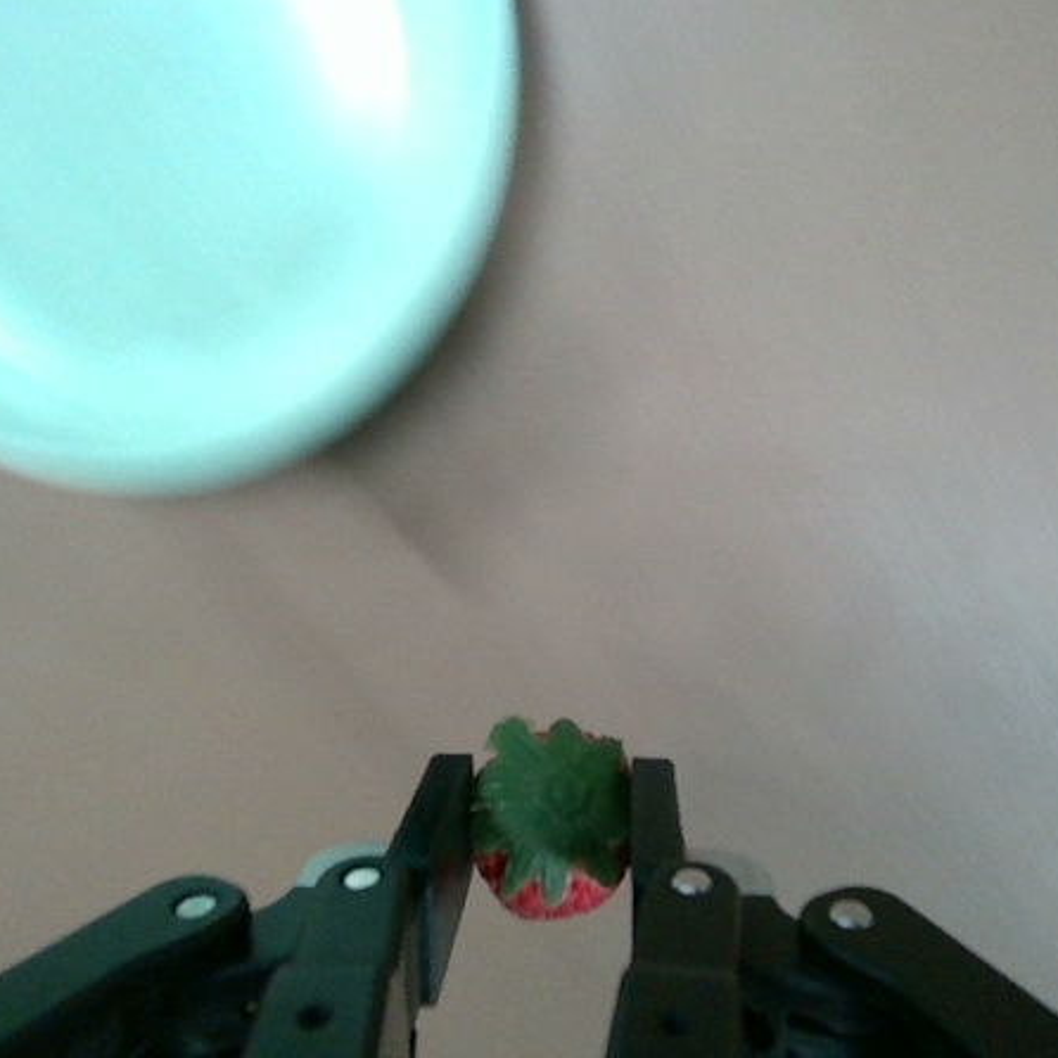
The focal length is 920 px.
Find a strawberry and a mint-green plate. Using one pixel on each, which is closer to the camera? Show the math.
Strawberry: pixel (549, 819), depth ≈ 14.0 cm
Mint-green plate: pixel (176, 169), depth ≈ 22.8 cm
Depths: 14.0 < 22.8
Closer: strawberry
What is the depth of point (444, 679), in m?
0.261
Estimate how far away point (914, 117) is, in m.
0.220
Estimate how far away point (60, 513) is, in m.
0.257
